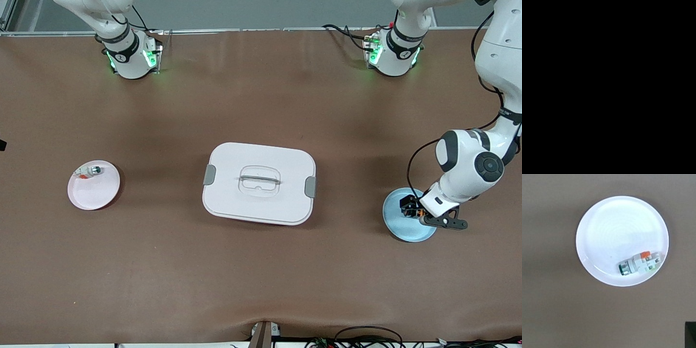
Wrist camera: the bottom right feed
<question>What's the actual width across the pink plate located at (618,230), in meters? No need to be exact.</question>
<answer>0.19 meters</answer>
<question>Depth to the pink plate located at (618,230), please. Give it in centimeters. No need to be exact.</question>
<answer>58 centimeters</answer>
